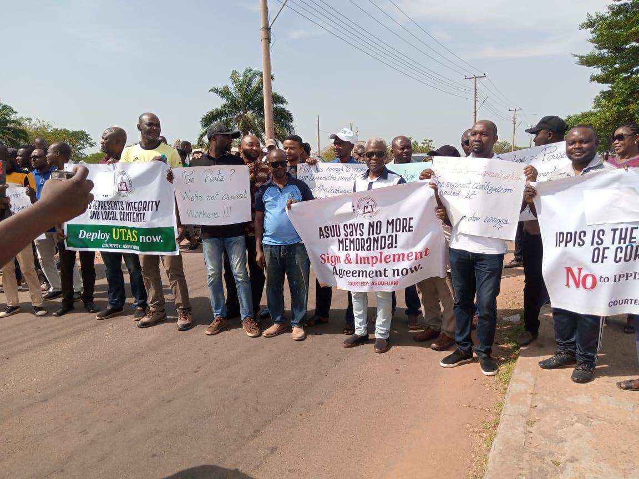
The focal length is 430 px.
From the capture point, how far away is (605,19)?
1094 inches

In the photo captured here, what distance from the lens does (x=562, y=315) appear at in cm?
378

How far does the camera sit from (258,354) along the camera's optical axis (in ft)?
14.8

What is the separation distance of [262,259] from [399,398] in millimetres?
2213

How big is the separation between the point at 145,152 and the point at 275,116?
24122 millimetres

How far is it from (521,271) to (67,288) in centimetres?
736

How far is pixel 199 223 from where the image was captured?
4.97 meters

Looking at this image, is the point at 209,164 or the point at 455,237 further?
the point at 209,164

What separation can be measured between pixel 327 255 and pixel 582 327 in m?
2.45

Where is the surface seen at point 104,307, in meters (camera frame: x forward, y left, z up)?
(6.27, 3.13, -0.99)

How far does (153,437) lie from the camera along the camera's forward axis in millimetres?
3143

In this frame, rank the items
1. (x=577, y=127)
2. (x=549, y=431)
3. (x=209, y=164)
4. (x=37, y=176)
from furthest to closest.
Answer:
(x=37, y=176), (x=209, y=164), (x=577, y=127), (x=549, y=431)

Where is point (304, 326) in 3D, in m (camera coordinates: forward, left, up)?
(5.28, 0.18, -1.07)

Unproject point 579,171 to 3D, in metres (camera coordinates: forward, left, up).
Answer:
(3.88, -2.35, 0.62)

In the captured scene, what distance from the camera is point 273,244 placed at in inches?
188

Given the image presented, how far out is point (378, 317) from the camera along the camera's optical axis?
4.51m

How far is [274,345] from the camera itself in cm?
475

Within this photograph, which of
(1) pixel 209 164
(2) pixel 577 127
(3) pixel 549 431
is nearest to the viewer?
(3) pixel 549 431

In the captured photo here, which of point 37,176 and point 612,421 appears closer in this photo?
point 612,421

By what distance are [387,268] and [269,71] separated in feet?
38.2

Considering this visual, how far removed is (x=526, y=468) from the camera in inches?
98.9

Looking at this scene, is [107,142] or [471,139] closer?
[471,139]

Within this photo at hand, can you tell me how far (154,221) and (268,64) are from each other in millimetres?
10404
